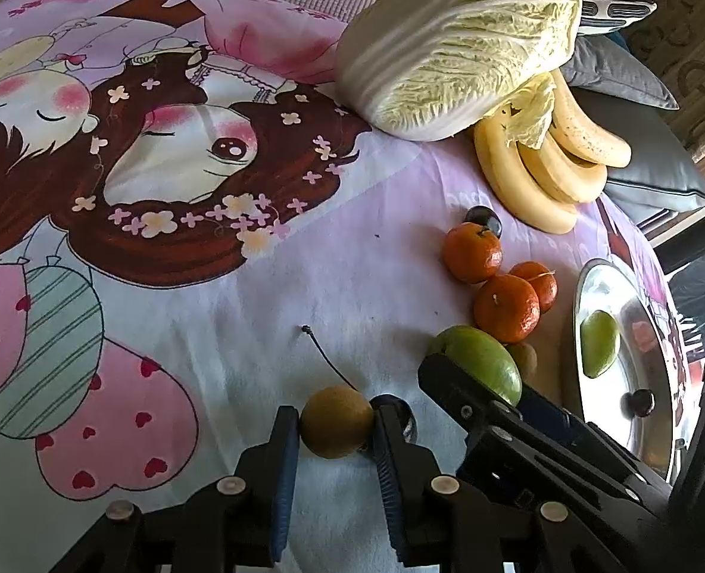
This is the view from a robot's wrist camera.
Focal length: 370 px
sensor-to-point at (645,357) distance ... 300 millimetres.
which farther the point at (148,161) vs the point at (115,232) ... The point at (148,161).
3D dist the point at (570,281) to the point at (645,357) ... 146 millimetres.
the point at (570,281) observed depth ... 290 millimetres.
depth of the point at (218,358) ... 138 millimetres.
